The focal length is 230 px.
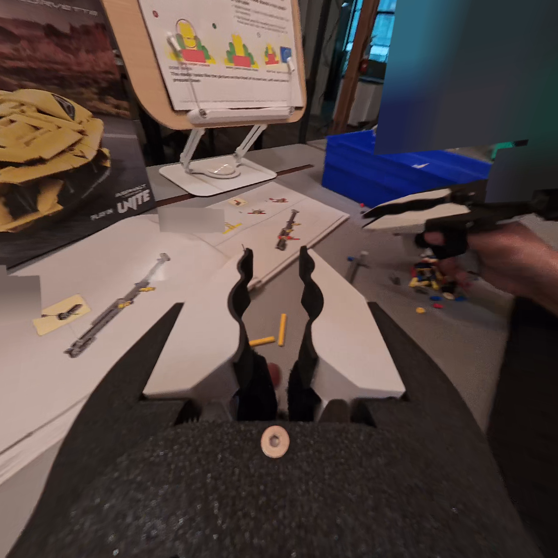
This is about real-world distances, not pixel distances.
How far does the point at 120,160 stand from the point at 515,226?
0.48 metres

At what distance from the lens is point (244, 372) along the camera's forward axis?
75 millimetres

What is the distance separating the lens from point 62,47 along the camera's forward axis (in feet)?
0.76

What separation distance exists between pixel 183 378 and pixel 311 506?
43 millimetres

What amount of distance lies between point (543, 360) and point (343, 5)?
21.854 ft

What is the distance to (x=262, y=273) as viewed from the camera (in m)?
0.30

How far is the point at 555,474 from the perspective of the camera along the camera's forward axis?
0.17 meters

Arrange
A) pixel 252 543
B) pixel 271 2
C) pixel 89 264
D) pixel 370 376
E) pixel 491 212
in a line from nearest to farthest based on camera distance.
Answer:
pixel 252 543
pixel 370 376
pixel 491 212
pixel 89 264
pixel 271 2

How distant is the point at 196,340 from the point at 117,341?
0.19 metres

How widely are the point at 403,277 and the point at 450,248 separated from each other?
9.1 cm

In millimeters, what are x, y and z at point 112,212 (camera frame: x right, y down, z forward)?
(-239, -95, 335)

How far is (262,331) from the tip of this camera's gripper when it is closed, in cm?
11.9

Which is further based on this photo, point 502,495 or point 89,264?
point 89,264

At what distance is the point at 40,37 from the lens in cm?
21.9

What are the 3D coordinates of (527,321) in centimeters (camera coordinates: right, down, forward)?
(30.0, 5.1, 28.2)

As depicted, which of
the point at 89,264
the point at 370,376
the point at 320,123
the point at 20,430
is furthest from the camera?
the point at 320,123

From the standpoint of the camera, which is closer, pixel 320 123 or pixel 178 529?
pixel 178 529

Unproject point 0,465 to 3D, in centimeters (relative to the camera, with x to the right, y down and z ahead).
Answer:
(-17.8, 11.9, 15.0)

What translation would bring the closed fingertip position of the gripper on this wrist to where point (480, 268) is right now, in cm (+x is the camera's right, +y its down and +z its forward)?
(24.4, 0.1, 13.1)

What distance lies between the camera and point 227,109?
37.4 centimetres

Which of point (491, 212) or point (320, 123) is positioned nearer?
point (491, 212)

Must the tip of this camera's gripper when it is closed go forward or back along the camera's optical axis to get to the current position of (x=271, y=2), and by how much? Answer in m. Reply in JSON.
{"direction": "forward", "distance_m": 0.243}

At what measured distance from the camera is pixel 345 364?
0.07 meters

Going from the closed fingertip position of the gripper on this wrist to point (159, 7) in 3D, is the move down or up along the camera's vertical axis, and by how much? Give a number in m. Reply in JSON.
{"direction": "up", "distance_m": 0.330}

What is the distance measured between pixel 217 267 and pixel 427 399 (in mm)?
259

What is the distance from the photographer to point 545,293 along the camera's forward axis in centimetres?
25.2

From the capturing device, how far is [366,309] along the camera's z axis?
0.300 feet
